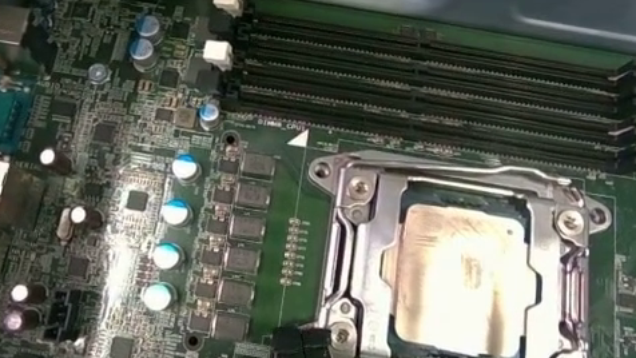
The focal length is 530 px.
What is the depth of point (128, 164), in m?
0.178
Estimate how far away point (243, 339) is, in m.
0.164
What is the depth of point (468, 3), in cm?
18.4
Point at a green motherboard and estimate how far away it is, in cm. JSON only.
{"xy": [124, 124], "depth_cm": 18.1}
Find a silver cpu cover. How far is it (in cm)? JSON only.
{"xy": [457, 278], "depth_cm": 16.3}
